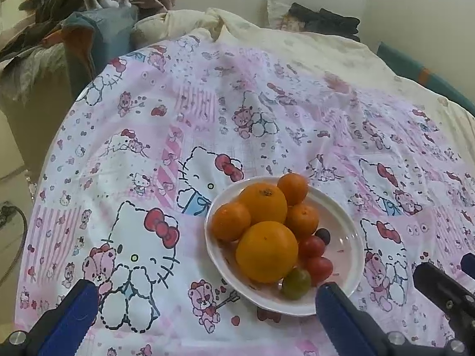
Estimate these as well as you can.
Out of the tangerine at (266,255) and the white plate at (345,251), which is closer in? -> The tangerine, by the look of it.
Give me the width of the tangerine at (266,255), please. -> The tangerine at (266,255): about 2.5 inches.
